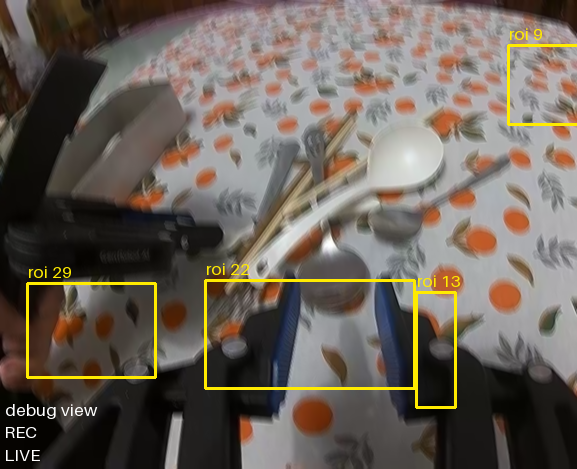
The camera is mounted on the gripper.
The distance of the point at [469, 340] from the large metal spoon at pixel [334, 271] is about 3.5 inches.
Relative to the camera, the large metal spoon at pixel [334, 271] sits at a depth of 7.5 inches.
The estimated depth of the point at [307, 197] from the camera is 9.3 inches.
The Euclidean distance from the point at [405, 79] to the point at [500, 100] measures 4.3 inches.
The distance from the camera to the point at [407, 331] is 3.6 inches.
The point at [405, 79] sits 12.6 inches from the camera.
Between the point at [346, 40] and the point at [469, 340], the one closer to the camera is the point at [469, 340].
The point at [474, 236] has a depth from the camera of 7.6 inches.
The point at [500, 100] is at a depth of 10.5 inches.
